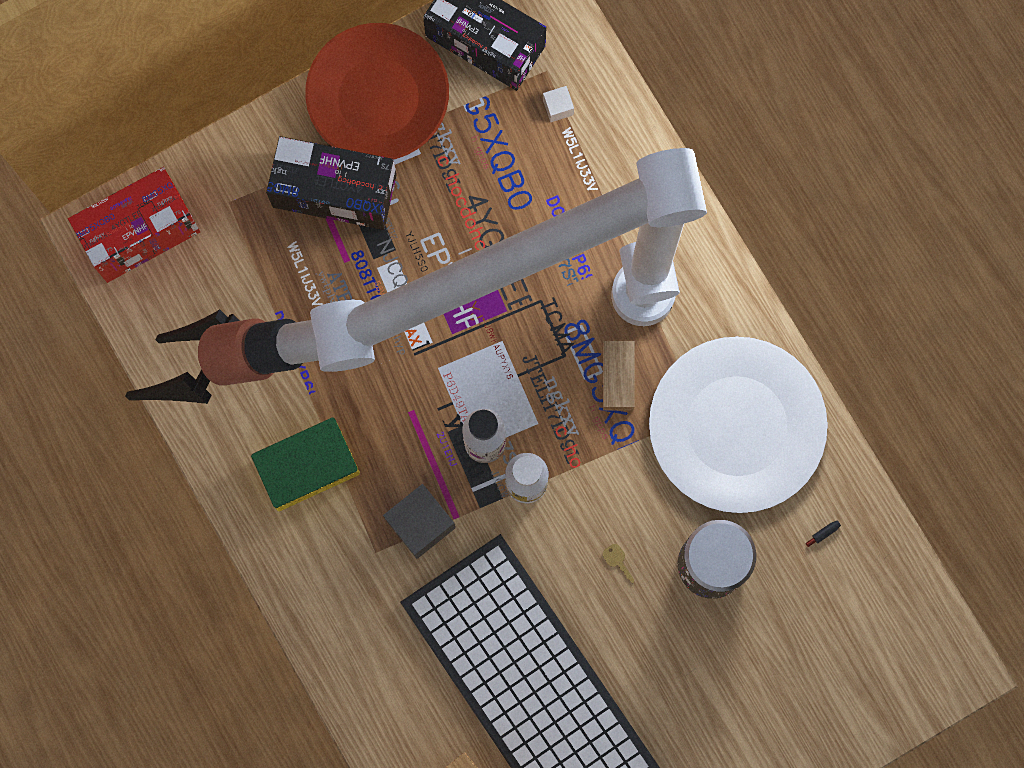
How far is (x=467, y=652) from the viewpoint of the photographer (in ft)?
7.856

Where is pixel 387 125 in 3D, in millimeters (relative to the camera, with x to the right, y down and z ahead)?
(-138, -287, 2501)

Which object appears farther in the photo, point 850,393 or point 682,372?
point 850,393

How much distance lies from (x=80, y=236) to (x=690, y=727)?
834 millimetres

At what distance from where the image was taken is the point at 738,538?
7.605 feet

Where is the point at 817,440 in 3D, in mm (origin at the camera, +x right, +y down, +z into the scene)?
(329, 61, 2429)

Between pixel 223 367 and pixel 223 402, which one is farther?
pixel 223 402

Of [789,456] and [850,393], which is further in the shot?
[850,393]

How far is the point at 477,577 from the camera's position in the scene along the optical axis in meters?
2.408

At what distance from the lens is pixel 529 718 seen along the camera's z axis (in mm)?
2383

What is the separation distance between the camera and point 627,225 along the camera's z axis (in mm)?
2015

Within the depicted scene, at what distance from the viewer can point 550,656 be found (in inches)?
94.12

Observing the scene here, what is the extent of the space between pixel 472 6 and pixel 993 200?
1267mm

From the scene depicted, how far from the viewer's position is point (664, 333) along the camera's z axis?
246.6cm

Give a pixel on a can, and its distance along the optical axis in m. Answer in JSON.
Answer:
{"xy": [716, 559], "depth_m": 2.314}

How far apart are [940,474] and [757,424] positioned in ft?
3.306

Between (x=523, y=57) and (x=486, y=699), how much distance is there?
27.22 inches

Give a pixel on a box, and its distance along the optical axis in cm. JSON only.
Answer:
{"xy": [487, 36], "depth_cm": 244.8}

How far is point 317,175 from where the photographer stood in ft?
7.957
